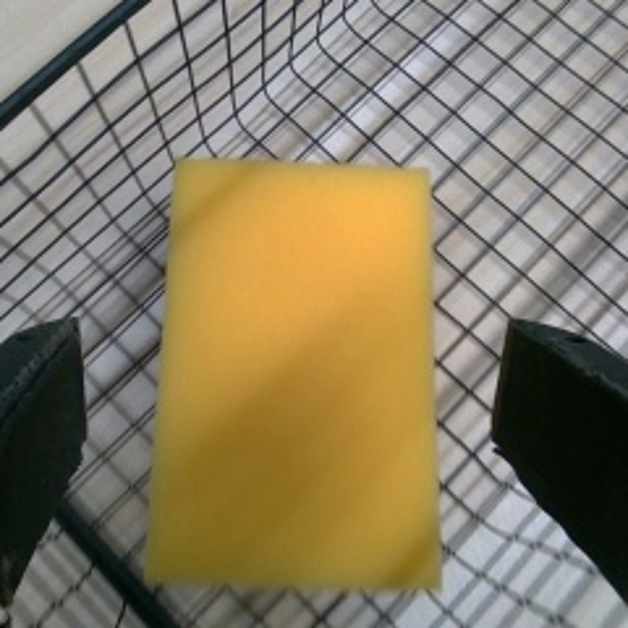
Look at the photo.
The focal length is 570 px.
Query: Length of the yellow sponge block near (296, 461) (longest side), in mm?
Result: 102 mm.
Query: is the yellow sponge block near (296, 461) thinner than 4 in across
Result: Yep.
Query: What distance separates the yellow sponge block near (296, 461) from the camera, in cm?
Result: 13.4 cm.
